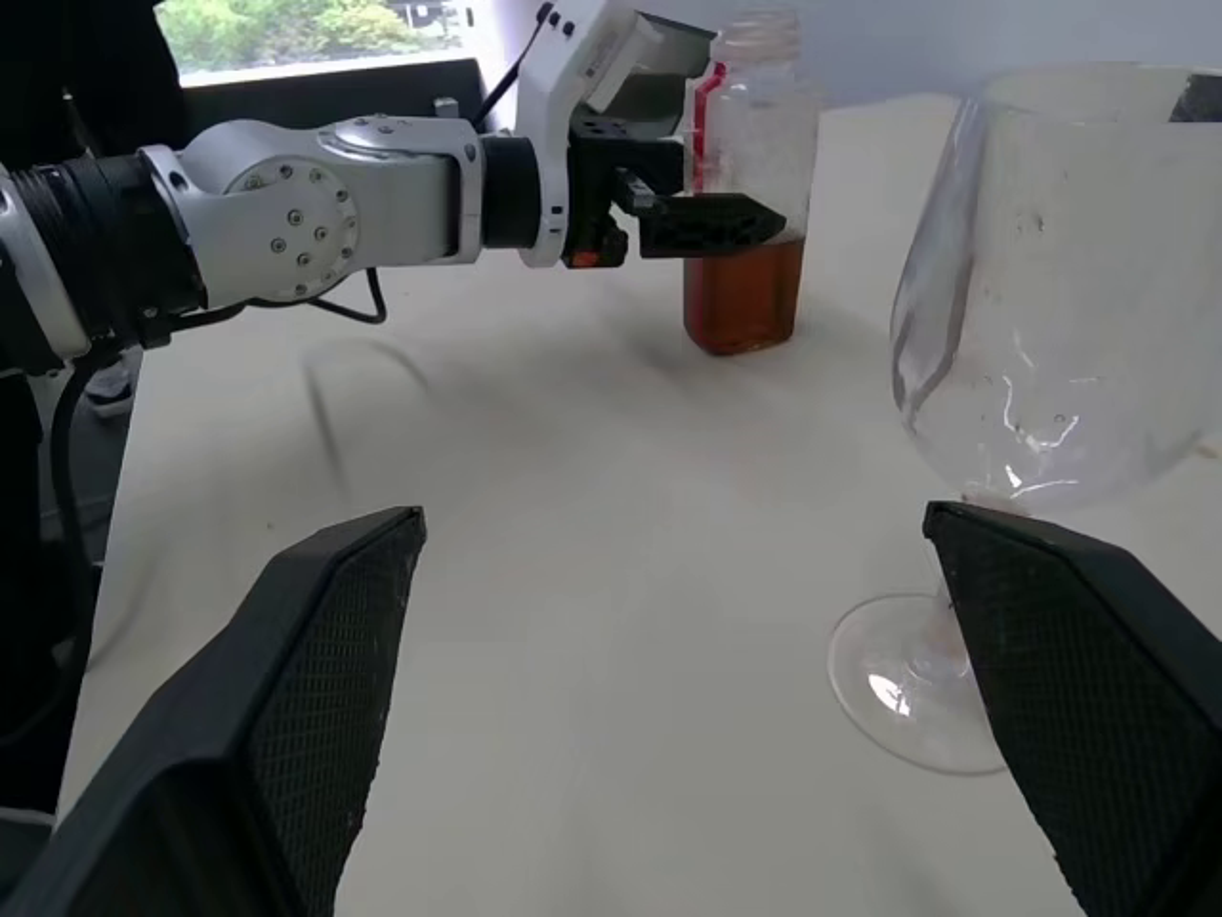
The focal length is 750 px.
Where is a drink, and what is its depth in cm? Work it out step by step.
Position in the image: (739, 297)
Opposite edges: (683, 313), (799, 290)
Size in the image = √((799 - 683)² + (313 - 290)²) = 118 px
Physical size ≈ 6.2 cm
Distance from the camera = focal length · physical size / size in the image = 750 · 6.2 / 118 = 39.4 cm
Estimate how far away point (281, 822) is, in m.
0.060
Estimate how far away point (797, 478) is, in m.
0.316
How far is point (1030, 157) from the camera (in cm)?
13.4
